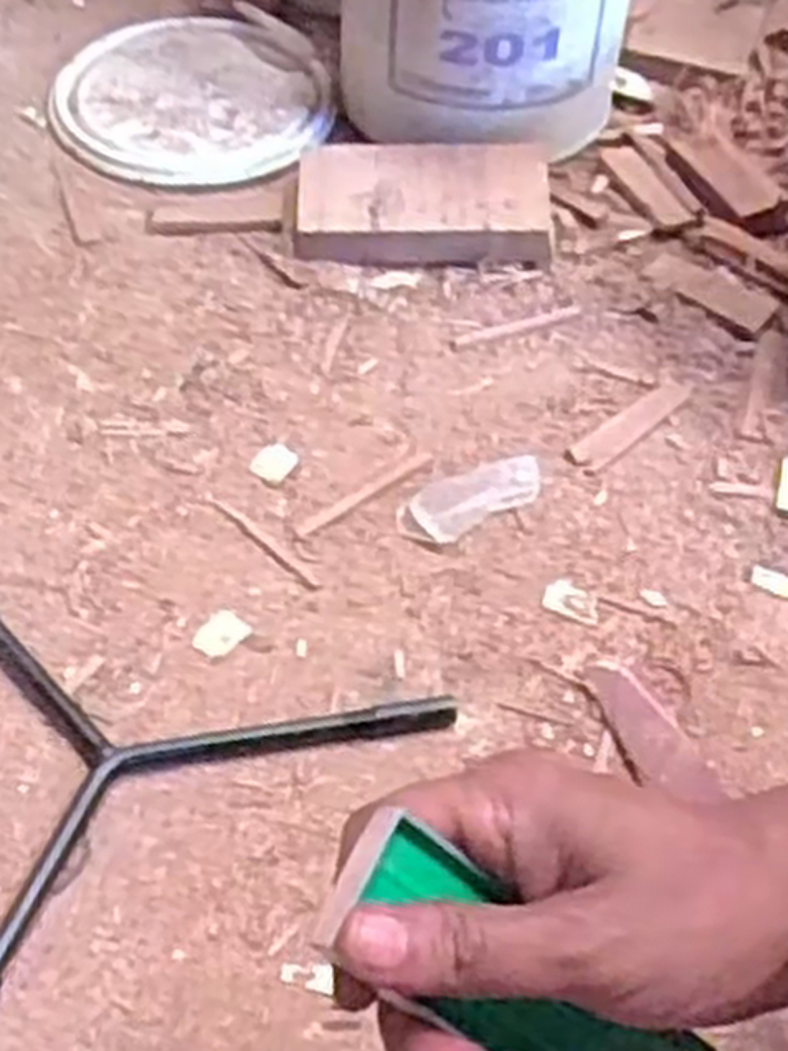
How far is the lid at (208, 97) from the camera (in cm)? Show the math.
Opposite edges: (49, 126), (330, 78)
True span ≈ 18.1 cm
Span in the image = √((330 − 49)² + (126 − 78)²) = 285 px
Focal length ≈ 1330 px
Depth = focal length × true span / span in the image = 1330 × 18.1 / 285 = 84.5 cm
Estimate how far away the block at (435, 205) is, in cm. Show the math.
Opposite edges: (285, 212), (552, 210)
True span ≈ 15.2 cm
Span in the image = √((552 − 285)² + (212 − 210)²) = 267 px
Depth = focal length × true span / span in the image = 1330 × 15.2 / 267 = 75.7 cm
